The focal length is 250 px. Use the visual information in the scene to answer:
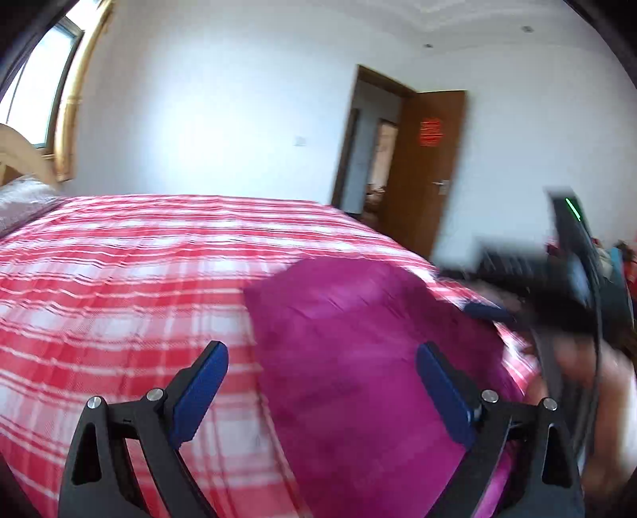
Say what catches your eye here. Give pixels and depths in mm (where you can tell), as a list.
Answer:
- magenta puffer jacket (358, 359)
- open brown door (430, 175): 2288 mm

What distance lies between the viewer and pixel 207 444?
0.471ft

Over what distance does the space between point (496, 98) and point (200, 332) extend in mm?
2763

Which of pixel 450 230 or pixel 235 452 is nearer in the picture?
pixel 235 452

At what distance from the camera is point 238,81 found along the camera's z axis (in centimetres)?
150.3

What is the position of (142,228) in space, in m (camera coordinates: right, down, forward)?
(-0.496, -0.125, 0.539)

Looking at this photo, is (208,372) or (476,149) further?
(476,149)

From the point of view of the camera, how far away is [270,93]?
5.449 ft

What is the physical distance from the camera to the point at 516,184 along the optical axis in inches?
58.55

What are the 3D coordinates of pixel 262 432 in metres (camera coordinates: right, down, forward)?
(-0.049, 0.131, 0.169)

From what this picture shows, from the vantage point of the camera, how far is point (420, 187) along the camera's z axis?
95.77 inches

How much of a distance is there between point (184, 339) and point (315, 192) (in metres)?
2.18

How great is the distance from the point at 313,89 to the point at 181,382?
7.915ft

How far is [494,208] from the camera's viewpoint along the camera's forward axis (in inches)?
68.09

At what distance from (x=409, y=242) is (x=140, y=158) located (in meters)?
2.86

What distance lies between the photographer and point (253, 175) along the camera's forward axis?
6.433ft

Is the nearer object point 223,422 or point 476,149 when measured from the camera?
point 223,422

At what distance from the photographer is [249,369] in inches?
9.07
